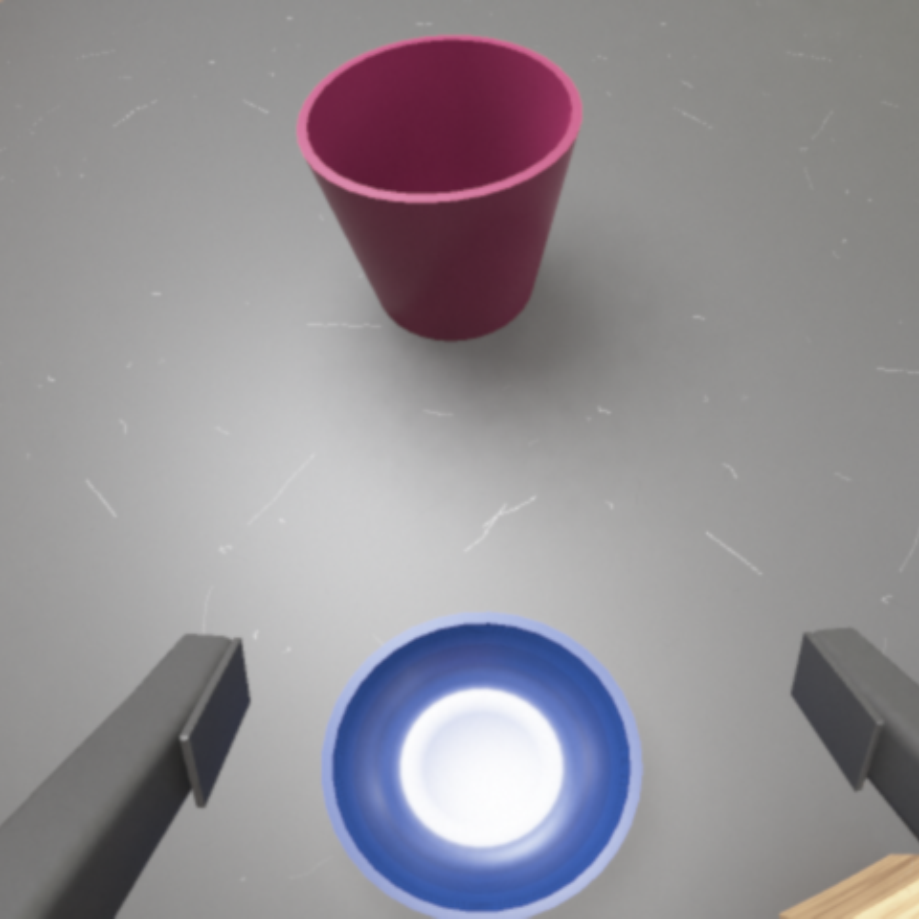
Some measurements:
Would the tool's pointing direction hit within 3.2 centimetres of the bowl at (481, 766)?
no
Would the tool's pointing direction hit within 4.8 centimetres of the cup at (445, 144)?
no
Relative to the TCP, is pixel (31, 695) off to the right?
no
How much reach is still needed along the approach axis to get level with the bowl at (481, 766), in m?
0.070 metres
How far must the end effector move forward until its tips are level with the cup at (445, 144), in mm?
185 millimetres
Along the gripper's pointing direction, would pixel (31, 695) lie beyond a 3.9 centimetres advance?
yes
